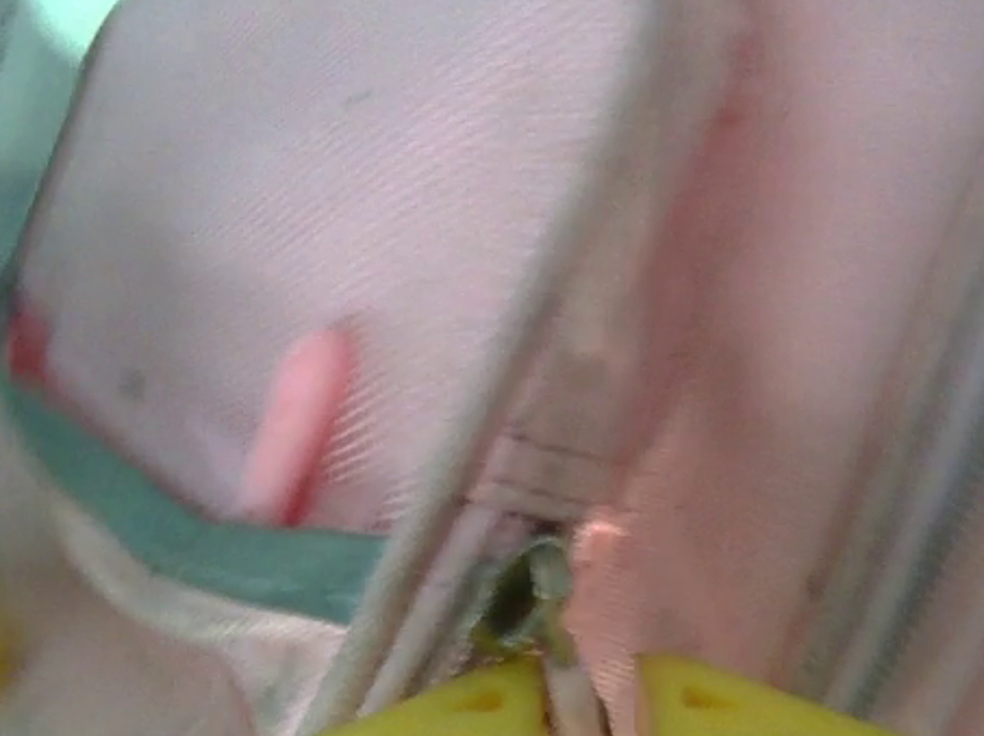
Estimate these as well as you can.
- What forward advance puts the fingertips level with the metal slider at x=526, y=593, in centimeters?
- 0.8 centimeters
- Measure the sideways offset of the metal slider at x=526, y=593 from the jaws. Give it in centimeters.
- Left by 0.8 centimeters
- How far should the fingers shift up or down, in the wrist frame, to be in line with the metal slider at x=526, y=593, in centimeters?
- Up by 0.7 centimeters
